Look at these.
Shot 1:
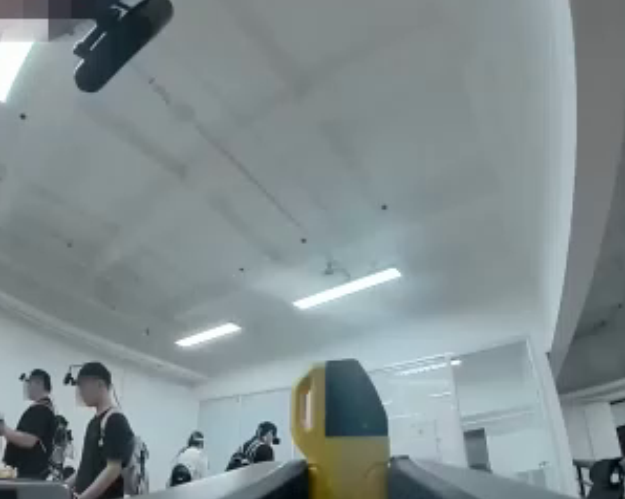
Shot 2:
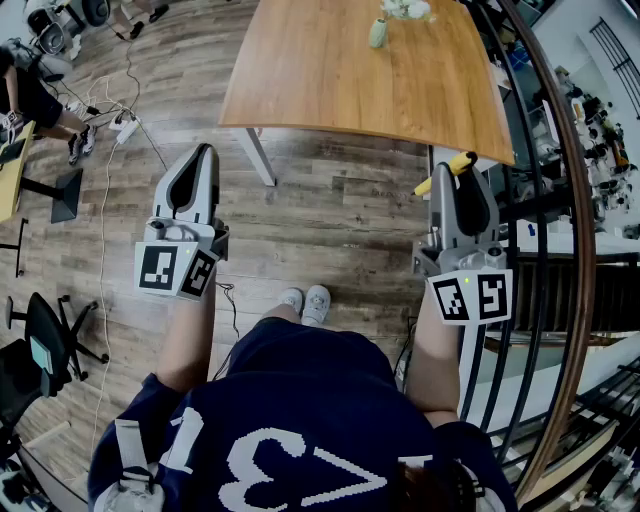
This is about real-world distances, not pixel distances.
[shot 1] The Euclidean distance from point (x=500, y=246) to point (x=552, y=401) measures 2.11 meters.
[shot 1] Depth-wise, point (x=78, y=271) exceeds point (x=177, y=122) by 1.88 meters.
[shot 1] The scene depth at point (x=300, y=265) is 4.54 meters.
